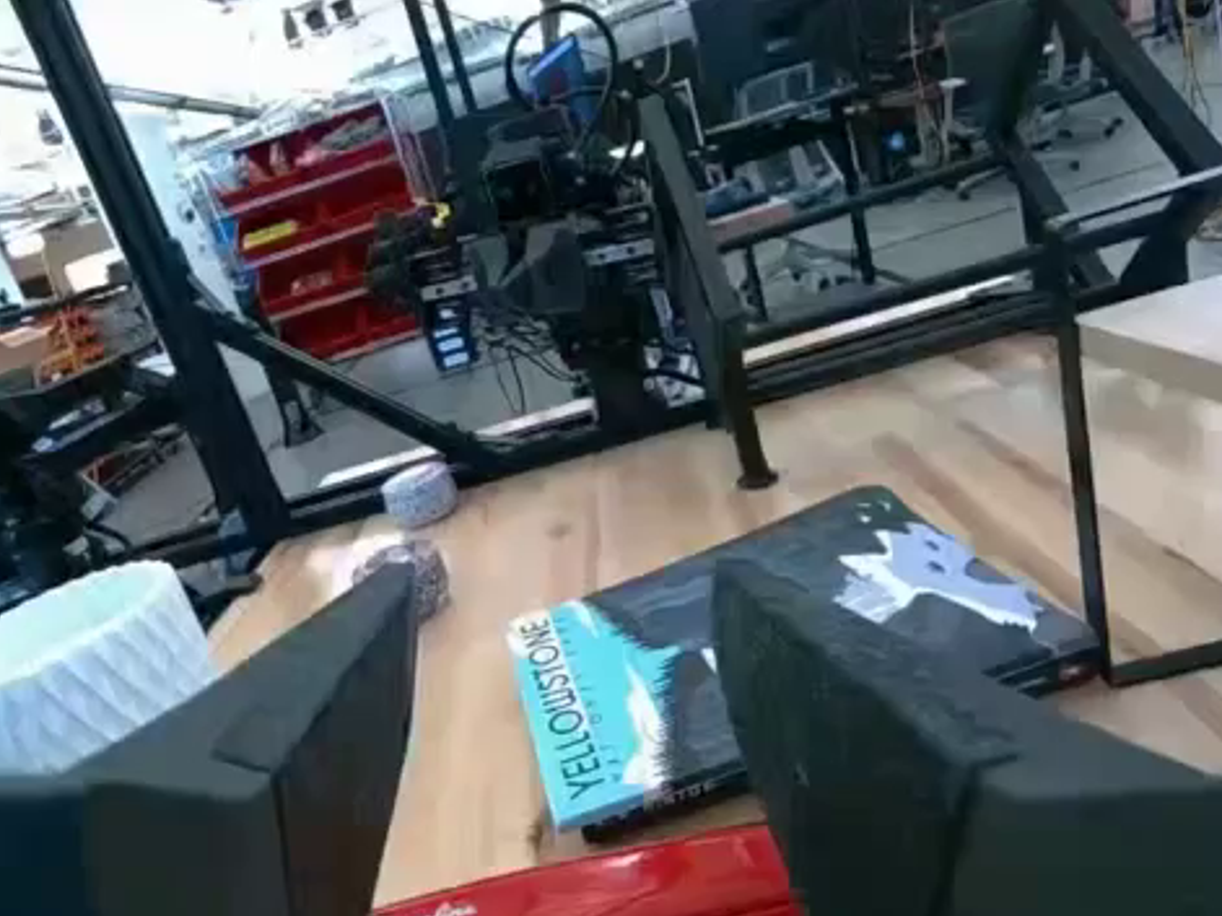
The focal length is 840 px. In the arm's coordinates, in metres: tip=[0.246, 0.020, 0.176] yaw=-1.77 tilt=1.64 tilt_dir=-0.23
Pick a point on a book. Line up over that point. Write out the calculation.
Book: pixel (675, 657)
Spot straight below the gripper: below the picture
Offset right in the picture ≈ 0.021 m
Offset up in the picture ≈ 0.241 m
Picture right, in the arm's axes = (cos(yaw), sin(yaw)) = (cos(-1.77), sin(-1.77)) = (-0.198, -0.980)
Picture up, in the arm's axes = (-sin(yaw), cos(yaw)) = (0.980, -0.198)
Move = offset right × picture right + offset up × picture up = 0.021 × (-0.198, -0.980) + 0.241 × (0.980, -0.198) = (0.232, -0.068) m
New position = tip + move = (0.246, 0.020) + (0.232, -0.068) = (0.478, -0.048) m
Distance to move = √(0.232² + (-0.068)²) = 0.242 m
Already lined up (within 0.02 m)? 0.242 ≥ 0.02, so no
